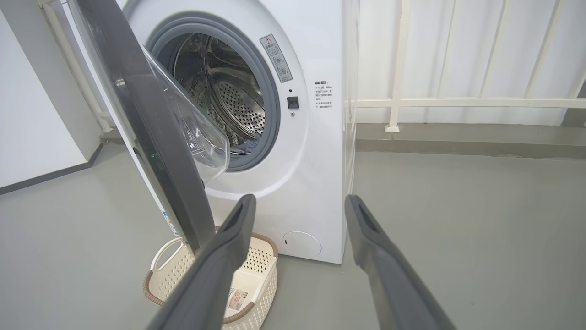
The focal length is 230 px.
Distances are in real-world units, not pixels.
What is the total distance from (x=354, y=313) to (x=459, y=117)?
114.5cm

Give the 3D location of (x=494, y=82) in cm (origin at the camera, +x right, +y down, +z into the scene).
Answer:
(91.5, -35.9, 97.7)

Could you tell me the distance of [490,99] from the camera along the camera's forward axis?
0.98m

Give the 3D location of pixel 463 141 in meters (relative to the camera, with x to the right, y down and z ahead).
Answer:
(0.800, -0.097, 1.025)

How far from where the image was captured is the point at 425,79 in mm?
1053

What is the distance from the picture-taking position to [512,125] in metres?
1.09

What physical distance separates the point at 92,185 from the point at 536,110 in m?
2.31

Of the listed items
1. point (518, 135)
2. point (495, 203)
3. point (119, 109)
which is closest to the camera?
point (119, 109)

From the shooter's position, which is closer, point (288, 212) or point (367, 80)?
point (288, 212)

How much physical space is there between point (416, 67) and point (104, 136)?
2068 mm

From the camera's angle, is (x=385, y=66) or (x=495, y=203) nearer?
(x=495, y=203)

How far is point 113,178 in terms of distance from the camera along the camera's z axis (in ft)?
4.02

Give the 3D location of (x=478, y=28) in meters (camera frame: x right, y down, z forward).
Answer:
(0.778, -0.558, 0.898)

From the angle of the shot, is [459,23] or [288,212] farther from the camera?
[459,23]

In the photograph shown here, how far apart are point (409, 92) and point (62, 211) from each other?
5.688 feet

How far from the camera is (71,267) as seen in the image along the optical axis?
0.70 metres

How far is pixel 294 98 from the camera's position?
1.342 feet

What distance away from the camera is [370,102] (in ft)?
3.68

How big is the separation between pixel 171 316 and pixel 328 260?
1.920ft

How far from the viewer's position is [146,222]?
862mm

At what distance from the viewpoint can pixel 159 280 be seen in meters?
0.51

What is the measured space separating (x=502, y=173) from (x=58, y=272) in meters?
1.64

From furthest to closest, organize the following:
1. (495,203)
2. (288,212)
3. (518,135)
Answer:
(518,135), (495,203), (288,212)
